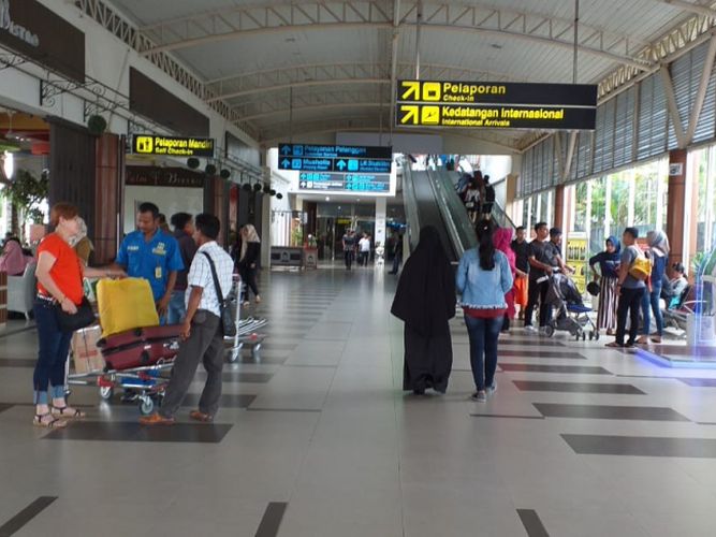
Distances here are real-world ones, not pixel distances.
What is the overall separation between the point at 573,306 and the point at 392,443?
21.7 ft

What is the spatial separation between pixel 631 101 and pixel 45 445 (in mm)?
17266

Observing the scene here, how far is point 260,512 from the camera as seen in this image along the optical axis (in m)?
3.70

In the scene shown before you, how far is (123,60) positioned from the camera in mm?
15293

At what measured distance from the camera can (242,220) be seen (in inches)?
1138

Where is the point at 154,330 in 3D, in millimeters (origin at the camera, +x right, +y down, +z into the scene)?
(-1574, 476, 5824)

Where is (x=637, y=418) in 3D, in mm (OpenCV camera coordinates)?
(2239, 1202, 6008)

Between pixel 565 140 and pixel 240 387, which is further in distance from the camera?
pixel 565 140

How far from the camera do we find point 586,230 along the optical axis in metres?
22.2

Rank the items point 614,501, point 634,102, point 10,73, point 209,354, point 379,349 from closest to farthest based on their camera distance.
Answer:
1. point 614,501
2. point 209,354
3. point 379,349
4. point 10,73
5. point 634,102

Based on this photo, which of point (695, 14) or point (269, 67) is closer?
point (695, 14)

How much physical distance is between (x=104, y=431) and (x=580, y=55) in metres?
16.6

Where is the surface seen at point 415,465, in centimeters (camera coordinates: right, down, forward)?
(35, 119, 453)

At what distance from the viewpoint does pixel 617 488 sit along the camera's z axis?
420 centimetres

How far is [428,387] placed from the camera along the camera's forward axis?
665 cm

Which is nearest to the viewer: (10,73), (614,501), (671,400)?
(614,501)

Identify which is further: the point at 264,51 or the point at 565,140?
the point at 565,140

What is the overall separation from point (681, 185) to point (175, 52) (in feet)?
40.1

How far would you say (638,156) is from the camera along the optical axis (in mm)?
17827

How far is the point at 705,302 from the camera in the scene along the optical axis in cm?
974

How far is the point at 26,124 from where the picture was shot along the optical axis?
16103mm

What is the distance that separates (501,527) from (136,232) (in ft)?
14.2

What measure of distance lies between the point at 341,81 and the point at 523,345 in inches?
510
